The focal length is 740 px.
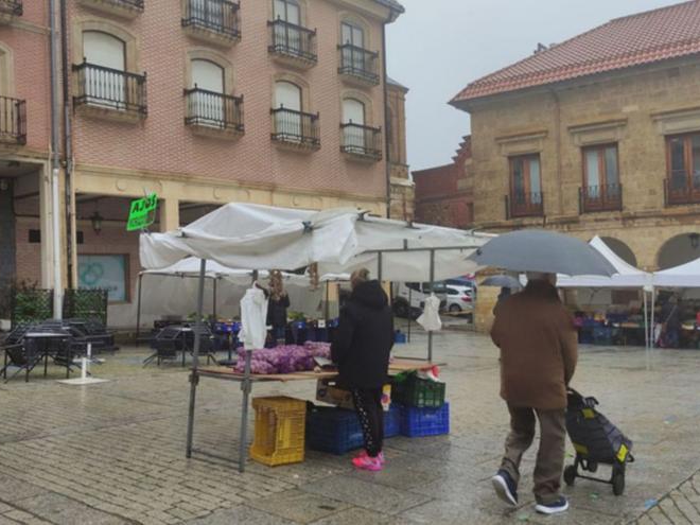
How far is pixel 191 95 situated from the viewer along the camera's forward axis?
66.0 ft

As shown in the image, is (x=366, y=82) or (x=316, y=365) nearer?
(x=316, y=365)

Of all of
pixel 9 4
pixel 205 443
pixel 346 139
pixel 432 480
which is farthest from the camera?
pixel 346 139

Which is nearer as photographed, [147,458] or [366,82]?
[147,458]

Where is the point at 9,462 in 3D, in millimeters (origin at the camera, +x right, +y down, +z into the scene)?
(-2963, 1742, 6355)

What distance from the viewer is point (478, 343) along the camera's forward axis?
21055 millimetres

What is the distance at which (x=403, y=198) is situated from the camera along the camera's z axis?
34.2 metres

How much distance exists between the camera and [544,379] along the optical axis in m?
5.09

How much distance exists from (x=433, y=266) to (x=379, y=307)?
7.93ft

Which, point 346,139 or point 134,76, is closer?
point 134,76

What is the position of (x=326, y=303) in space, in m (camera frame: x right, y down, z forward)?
(-0.65, 1.13, 20.16)

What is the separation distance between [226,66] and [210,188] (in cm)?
358

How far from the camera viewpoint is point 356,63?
994 inches

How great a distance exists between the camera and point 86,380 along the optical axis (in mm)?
11560

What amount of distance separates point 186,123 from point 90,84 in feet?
9.22

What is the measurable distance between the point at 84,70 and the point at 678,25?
63.6 feet

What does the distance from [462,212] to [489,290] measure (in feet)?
52.9

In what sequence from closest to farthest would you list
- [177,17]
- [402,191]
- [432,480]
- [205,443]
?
1. [432,480]
2. [205,443]
3. [177,17]
4. [402,191]

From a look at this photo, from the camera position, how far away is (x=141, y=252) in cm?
768

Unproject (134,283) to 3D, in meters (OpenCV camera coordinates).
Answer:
(-6.46, 0.63, 21.98)

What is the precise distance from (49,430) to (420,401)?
393cm

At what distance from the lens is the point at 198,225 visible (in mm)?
6946

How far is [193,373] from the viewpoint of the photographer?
6.80 meters
